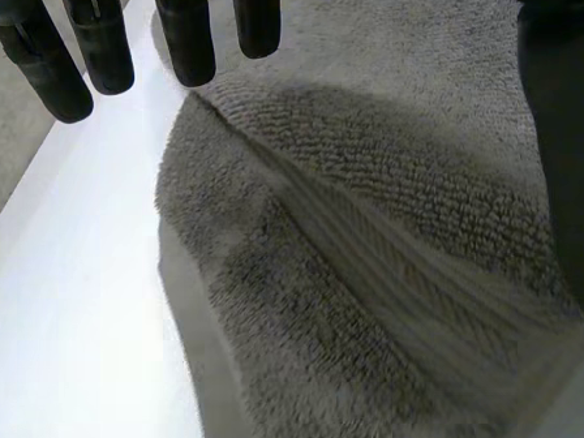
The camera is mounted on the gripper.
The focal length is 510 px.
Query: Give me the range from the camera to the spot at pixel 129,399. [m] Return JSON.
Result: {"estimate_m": 0.242}
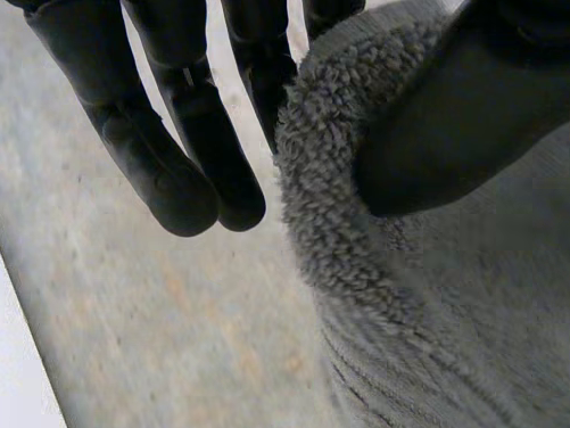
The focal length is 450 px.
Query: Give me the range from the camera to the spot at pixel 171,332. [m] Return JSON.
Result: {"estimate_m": 0.622}
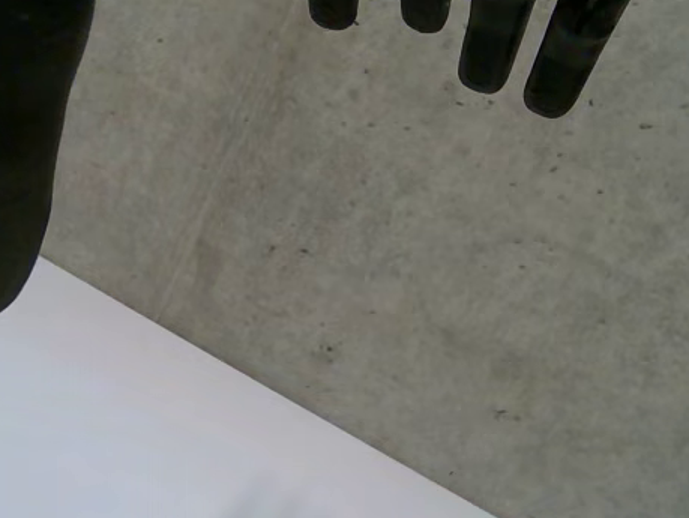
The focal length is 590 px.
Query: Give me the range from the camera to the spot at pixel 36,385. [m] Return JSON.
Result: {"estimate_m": 0.488}
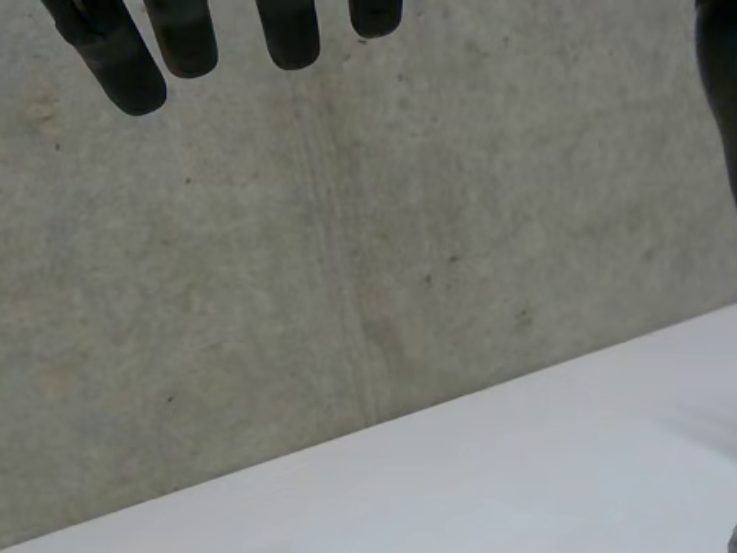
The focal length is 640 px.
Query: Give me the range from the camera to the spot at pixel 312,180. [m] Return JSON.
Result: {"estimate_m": 0.689}
